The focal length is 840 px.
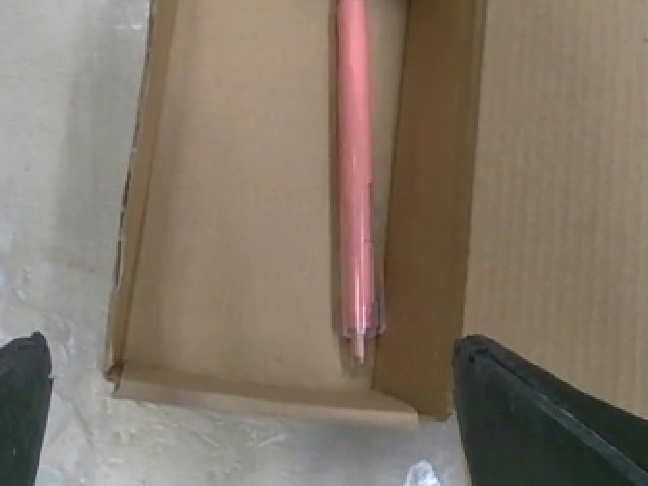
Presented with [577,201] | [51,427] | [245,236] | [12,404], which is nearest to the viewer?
[12,404]

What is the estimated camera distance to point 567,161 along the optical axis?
253 millimetres

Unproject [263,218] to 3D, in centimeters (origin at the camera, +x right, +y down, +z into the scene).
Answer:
(-2.2, -0.9, 29.6)

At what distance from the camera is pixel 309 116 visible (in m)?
0.304

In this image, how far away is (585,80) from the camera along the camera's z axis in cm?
25.6

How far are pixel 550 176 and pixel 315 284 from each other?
0.296ft

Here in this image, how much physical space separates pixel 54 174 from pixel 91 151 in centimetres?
1.5

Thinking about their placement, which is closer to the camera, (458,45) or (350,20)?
(458,45)

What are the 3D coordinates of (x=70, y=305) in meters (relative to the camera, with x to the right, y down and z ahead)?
(-0.086, 0.021, 0.278)

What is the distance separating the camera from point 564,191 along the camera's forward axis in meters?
0.252

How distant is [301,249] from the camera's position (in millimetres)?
298

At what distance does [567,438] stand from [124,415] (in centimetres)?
20.7

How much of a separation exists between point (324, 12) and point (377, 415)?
5.91 inches

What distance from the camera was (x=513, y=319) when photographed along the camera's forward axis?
0.823ft

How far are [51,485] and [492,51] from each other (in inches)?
7.84

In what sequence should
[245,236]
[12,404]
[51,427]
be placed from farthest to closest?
[245,236]
[51,427]
[12,404]

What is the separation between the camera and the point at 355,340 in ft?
0.958

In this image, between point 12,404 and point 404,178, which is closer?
point 12,404

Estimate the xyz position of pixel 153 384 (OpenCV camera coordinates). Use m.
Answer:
(-0.048, 0.040, 0.235)

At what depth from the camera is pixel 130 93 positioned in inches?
11.46

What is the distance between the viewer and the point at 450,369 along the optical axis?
0.258m

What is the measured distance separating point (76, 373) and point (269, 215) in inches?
3.34

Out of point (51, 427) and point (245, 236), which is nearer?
point (51, 427)
